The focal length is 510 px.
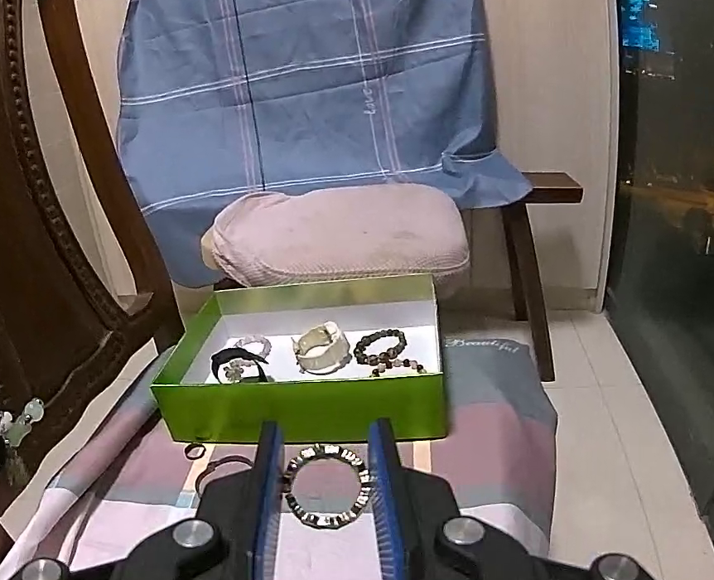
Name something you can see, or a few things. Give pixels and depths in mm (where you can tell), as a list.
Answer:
- green box (305, 408): 443 mm
- blue plaid cloth (313, 76): 1175 mm
- green beads (2, 420)
- pink cushion (338, 238): 729 mm

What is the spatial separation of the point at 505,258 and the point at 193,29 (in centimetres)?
103.3

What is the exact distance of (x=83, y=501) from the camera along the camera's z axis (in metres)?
0.39

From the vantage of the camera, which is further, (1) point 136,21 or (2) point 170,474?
(1) point 136,21

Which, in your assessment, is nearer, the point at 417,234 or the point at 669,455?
the point at 417,234

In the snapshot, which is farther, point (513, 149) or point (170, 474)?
point (513, 149)

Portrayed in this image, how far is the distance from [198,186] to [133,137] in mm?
230

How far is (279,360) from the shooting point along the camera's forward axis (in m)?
0.60

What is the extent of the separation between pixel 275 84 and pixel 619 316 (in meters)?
1.12

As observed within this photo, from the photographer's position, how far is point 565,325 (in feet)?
4.54

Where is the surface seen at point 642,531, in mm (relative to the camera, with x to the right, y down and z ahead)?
(523, 428, 741)

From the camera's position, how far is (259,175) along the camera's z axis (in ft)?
3.94

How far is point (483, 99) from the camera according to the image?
1154 millimetres

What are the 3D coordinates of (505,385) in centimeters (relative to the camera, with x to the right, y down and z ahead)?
(15.3, 9.7, 50.2)

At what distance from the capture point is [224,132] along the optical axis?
1.21 metres

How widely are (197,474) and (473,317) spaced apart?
1120 mm

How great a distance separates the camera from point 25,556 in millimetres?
308

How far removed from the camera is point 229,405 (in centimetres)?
45.1
